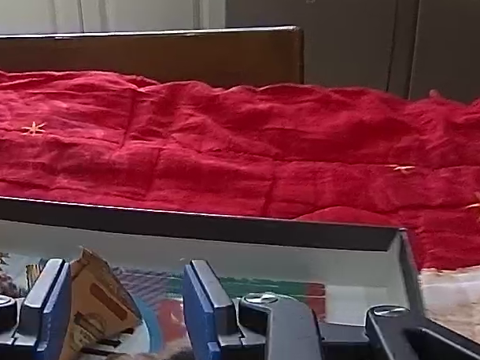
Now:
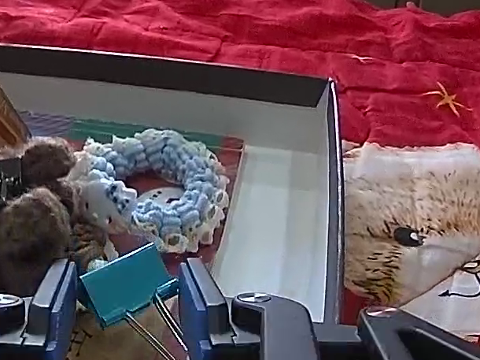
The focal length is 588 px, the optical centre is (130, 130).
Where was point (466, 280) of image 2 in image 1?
out of view
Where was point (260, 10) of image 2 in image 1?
[302, 121]
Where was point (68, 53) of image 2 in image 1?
[156, 213]
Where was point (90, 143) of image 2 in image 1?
hidden
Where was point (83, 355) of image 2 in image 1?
out of view
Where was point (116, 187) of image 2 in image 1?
out of view
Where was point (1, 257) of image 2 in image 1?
out of view
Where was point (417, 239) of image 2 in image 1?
out of view
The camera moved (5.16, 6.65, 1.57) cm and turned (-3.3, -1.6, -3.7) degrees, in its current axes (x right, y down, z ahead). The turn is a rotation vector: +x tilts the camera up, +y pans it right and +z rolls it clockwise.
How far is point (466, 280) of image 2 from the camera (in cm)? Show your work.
Same point in image 1: out of view, so can't triangulate
Depth by eye: about 19.8 cm
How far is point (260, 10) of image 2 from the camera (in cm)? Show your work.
Same point in image 1: (302, 121)
Lens distortion: too large to triangulate
Depth by eye: about 43.1 cm
